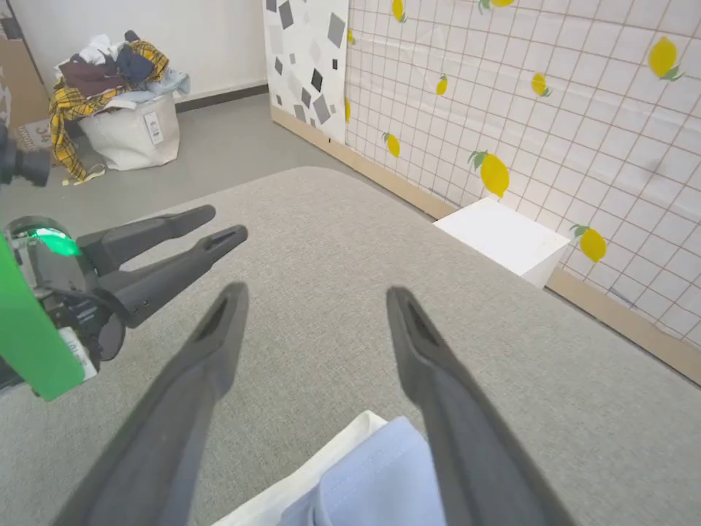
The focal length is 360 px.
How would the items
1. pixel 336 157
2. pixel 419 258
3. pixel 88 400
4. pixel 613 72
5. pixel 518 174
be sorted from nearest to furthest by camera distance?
pixel 88 400 < pixel 419 258 < pixel 613 72 < pixel 518 174 < pixel 336 157

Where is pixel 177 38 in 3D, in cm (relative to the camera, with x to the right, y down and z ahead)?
(-80.8, -106.4, 158.9)

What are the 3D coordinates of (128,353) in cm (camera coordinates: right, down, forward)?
(-20.0, 8.2, 30.2)

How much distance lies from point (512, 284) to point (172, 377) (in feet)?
1.314

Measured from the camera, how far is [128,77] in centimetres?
113.2

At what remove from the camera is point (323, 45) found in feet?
3.935

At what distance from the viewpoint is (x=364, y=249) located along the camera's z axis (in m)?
0.430

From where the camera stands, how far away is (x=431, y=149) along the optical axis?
1043mm

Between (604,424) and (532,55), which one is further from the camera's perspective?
(532,55)

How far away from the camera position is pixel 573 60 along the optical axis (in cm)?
70.3

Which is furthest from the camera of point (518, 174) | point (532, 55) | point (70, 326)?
point (518, 174)

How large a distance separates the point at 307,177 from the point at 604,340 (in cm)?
43.2

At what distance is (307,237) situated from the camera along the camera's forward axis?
0.442 metres

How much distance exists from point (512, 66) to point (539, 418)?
2.482ft

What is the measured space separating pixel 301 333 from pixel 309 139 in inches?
52.16

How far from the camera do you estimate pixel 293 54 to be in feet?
4.395

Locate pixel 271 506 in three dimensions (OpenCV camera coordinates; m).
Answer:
(-0.050, 0.157, 0.224)

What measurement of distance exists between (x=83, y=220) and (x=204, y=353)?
1.356m

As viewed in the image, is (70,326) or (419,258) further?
(419,258)

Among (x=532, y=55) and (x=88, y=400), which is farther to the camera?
(x=532, y=55)

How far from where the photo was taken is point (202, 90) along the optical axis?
179.3cm

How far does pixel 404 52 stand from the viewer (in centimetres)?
97.5

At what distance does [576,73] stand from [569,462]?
717 mm
